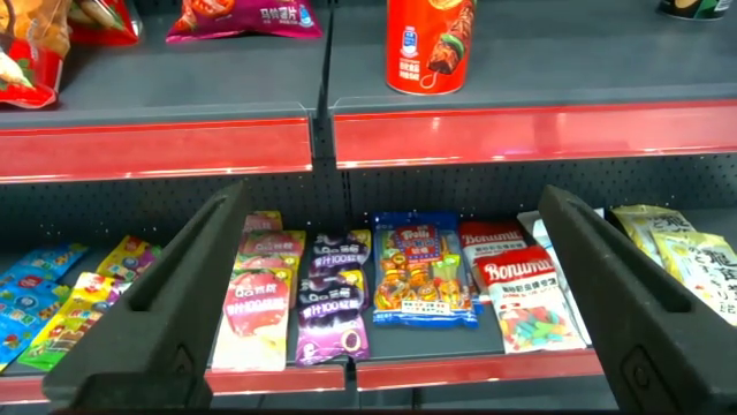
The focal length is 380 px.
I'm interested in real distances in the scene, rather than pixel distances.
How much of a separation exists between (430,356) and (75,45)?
1.960 feet

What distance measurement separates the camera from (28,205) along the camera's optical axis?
0.69 m

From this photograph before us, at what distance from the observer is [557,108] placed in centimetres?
27.3

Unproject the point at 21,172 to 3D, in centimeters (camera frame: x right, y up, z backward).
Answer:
(-26.6, 3.3, -28.6)

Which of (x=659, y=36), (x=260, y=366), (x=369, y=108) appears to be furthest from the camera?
(x=260, y=366)

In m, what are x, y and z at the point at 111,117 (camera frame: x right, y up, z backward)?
(-0.189, 0.073, -0.275)

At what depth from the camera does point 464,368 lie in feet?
1.85

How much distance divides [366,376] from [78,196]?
0.60 metres

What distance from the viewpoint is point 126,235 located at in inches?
29.60

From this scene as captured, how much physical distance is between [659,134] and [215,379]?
598mm

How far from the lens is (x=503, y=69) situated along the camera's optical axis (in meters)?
0.32

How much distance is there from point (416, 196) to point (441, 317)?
244mm

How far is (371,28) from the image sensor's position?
16.76 inches

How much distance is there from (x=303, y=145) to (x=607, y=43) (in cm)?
31.3

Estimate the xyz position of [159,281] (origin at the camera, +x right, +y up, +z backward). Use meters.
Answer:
(-0.047, -0.015, -0.084)

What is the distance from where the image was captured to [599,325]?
9.5 centimetres

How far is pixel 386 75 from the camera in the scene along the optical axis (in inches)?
12.64

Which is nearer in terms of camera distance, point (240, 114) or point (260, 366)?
point (240, 114)

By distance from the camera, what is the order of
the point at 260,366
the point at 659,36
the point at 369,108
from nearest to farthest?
the point at 369,108, the point at 659,36, the point at 260,366

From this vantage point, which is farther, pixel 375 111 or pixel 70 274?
pixel 70 274

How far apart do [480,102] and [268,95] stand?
162 millimetres

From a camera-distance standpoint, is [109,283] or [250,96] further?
[109,283]

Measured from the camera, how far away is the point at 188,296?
82 mm
